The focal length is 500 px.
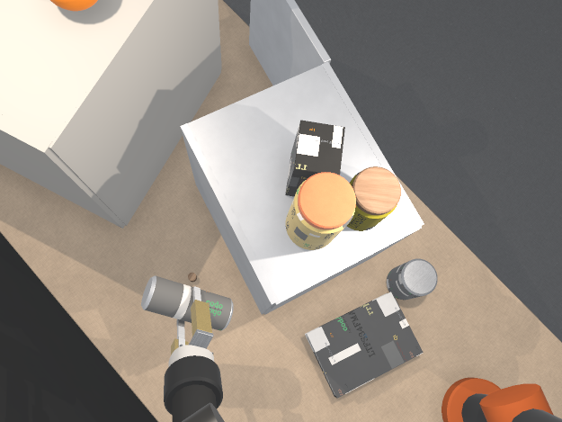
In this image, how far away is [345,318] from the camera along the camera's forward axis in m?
1.03

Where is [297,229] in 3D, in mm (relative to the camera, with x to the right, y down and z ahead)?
(23, 26, 694)

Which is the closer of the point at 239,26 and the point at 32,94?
the point at 32,94

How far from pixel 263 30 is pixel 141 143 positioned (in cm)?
36.7

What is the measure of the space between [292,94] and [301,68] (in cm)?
15.3

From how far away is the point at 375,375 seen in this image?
3.304ft

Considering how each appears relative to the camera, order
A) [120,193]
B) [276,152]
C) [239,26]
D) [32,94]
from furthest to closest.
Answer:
[239,26], [120,193], [276,152], [32,94]

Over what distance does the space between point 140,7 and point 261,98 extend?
231 millimetres

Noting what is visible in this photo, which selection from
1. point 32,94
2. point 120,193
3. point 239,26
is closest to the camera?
point 32,94

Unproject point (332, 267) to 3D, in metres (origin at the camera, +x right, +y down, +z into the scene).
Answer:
(0.079, 0.087, 0.768)

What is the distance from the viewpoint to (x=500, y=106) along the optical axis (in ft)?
7.21

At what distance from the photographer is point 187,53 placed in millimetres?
920

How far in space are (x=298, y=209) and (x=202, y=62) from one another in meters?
0.52

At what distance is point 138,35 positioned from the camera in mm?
711

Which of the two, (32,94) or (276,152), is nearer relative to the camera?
(32,94)

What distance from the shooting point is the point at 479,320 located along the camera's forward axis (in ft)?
3.56

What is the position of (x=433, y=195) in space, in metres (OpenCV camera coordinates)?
(0.632, -0.063, 2.066)

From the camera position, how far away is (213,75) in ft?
3.72

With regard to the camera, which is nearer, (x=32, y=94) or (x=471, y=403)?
(x=32, y=94)

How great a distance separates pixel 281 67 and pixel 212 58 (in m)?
0.15

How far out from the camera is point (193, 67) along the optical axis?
0.99 metres

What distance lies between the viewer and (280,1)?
0.91 m

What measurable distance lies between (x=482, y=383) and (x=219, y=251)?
0.61 metres
